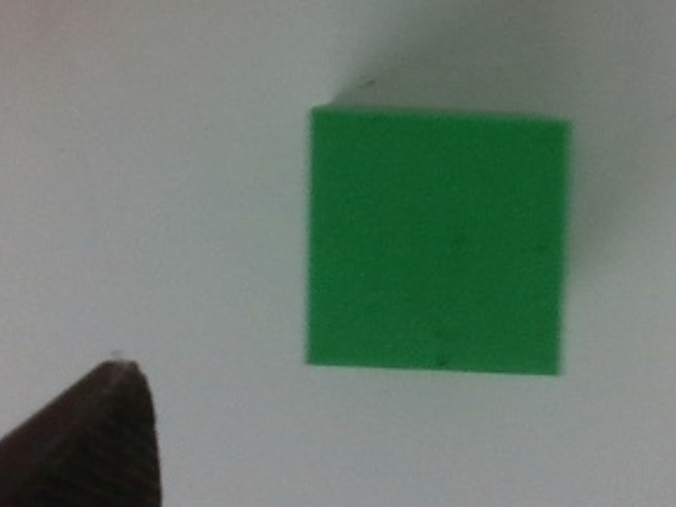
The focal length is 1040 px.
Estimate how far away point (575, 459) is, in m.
0.254
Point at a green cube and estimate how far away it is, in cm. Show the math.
Location: (441, 239)
Endpoints: (430, 368), (441, 111)
Size in pixels = √((441 − 430)² + (368 − 111)²) = 257 px
Actual size ≈ 4.7 cm
Depth = focal length × actual size / size in pixels = 1040 × 4.7 / 257 = 19.0 cm
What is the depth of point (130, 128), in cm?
24.6
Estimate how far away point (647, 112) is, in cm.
25.0
